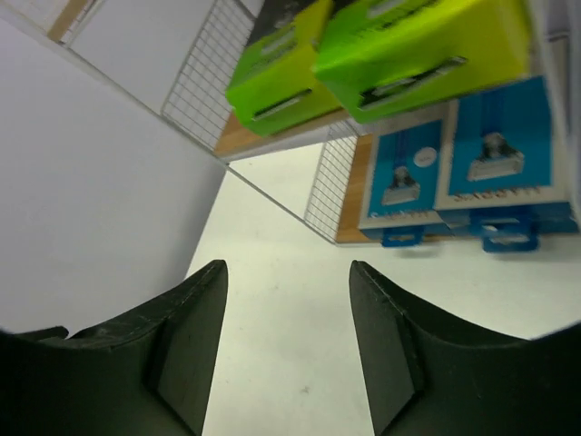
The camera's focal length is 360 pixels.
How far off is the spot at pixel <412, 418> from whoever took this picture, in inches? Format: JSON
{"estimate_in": 2.8}
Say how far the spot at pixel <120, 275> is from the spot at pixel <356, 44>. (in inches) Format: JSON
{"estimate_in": 27.5}
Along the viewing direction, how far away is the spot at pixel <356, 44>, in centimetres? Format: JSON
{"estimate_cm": 19.1}
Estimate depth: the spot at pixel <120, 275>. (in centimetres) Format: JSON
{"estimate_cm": 73.3}
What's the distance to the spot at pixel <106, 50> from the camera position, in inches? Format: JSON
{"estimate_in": 24.5}
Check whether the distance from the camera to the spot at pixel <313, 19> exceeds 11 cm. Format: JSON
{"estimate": true}
